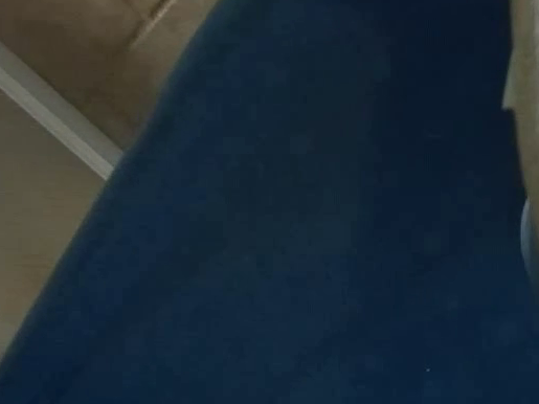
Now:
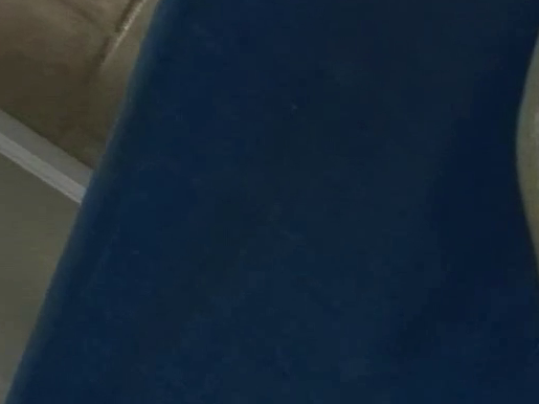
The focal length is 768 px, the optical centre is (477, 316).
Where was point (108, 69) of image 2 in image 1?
[137, 49]
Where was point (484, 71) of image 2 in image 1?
[401, 156]
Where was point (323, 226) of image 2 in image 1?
[269, 252]
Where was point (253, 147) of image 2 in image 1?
[223, 186]
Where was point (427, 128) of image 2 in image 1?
[355, 191]
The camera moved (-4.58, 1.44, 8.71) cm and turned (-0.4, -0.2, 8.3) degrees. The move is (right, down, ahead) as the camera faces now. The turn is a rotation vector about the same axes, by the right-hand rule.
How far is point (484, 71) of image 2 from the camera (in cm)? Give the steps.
Same point in image 1: (401, 156)
Lens distortion: small
Without the rotation = (401, 156) rotated by (0.4, 0.2, -8.3) degrees = (381, 163)
Disparity in x = 381 - 484 = -103 px
Pixels from centre = 381 - 477 = -96 px
Depth = (focal length * move right - pixels from centre * move ahead) / disparity = (768 * (-4.58) - (-96) * 8.71) / (-103) = (-3517.44 - (-836.16)) / (-103) = -2681.28 / (-103) = 26.0 cm
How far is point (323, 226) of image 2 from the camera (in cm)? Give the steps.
Same point in image 1: (269, 252)
Lens distortion: small
Without the rotation = (269, 252) rotated by (0.4, 0.2, -8.3) degrees = (264, 277)
Disparity in x = 264 - 323 = -59 px
Pixels from centre = 264 - 477 = -213 px
Depth = (focal length * move right - pixels from centre * move ahead) / disparity = (768 * (-4.58) - (-213) * 8.71) / (-59) = (-3517.44 - (-1855.23)) / (-59) = -1662.21 / (-59) = 28.2 cm
